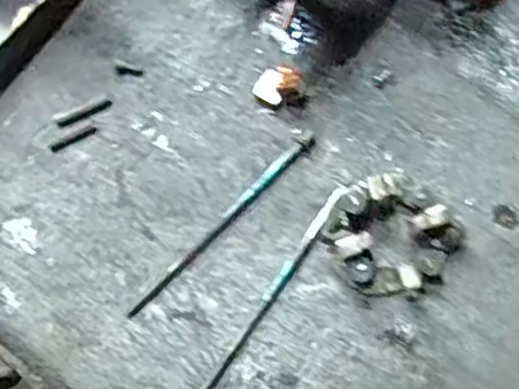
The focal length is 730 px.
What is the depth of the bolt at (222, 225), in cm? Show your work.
Edges: (128, 312), (313, 134)
Real size: about 14.6 cm
Apparent size = sqrt((313 - 128)^2 + (312 - 134)^2) = 257 px
Distance = focal length * real size / apparent size = 730 * 14.6 / 257 = 41.5 cm
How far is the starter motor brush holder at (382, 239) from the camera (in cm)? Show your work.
Edges: (333, 210), (442, 283)
Real size: about 7.2 cm
Apparent size = sqrt((442 - 333)^2 + (283 - 210)^2) = 131 px
Distance = focal length * real size / apparent size = 730 * 7.2 / 131 = 40.1 cm
